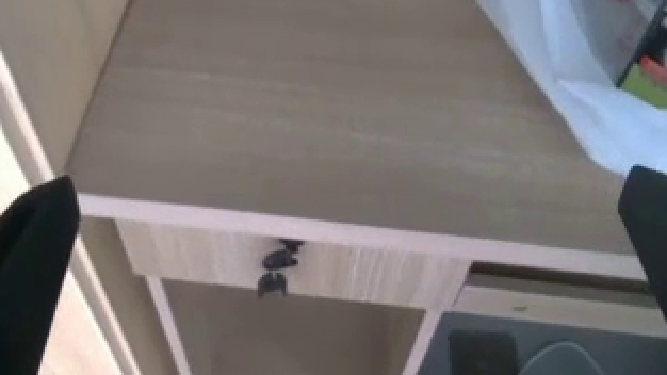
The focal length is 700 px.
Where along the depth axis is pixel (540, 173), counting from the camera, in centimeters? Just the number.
52.6

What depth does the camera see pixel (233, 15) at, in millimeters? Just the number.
607

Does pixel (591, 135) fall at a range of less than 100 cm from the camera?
yes

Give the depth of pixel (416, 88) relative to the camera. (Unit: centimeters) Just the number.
57.0

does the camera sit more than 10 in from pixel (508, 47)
yes

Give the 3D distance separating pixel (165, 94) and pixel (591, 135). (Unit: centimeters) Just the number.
30.5

